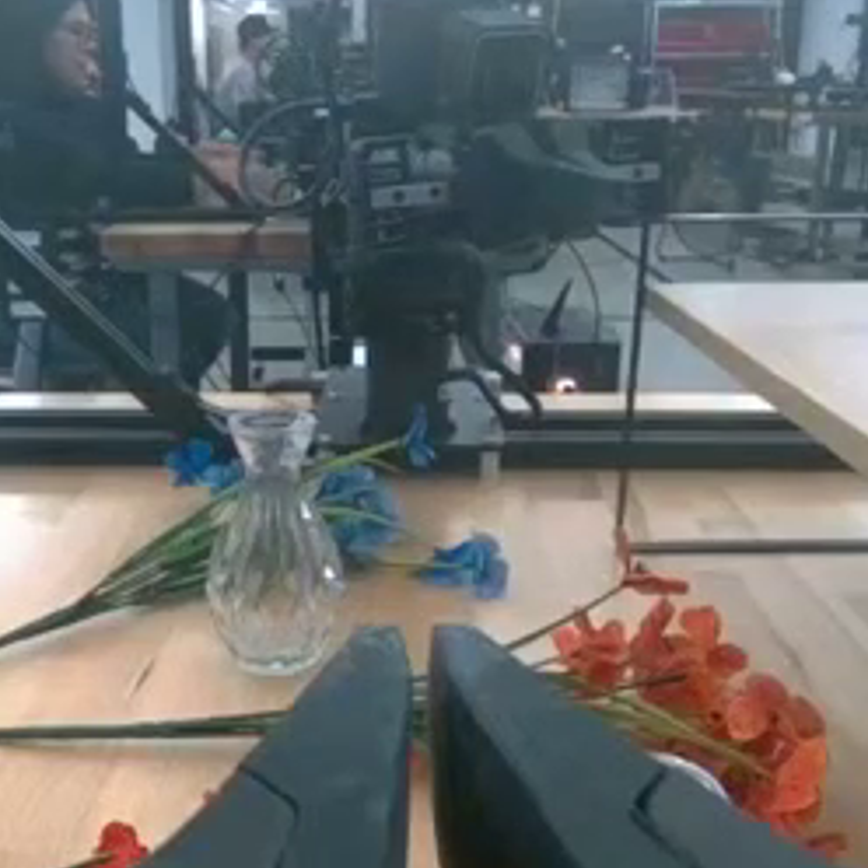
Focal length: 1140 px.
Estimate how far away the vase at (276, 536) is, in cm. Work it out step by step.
Actual size ≈ 11.5 cm
Opposite edges: (276, 411), (276, 673)
Size in pixels = 673 - 411 = 262 px
Distance from the camera = focal length · actual size / size in pixels = 1140 · 11.5 / 262 = 50.0 cm
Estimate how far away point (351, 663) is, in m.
0.094
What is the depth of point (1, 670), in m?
0.507
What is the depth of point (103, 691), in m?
0.489
